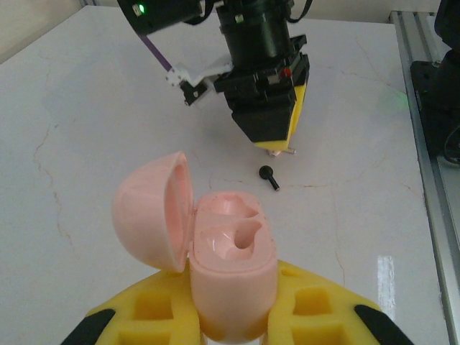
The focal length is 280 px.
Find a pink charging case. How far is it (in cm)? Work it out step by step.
Position in the image: (224, 235)
Endpoints: (139, 168), (270, 308)
Size in the image = √((270 - 139)² + (308 - 168)²) = 192 px
Physical size ≈ 4.6 cm
Distance from the camera = focal length × physical size / size in the image = 280 × 4.6 / 192 = 6.7 cm
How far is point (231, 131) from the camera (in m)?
0.38
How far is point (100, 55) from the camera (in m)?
0.53
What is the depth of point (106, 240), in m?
0.28
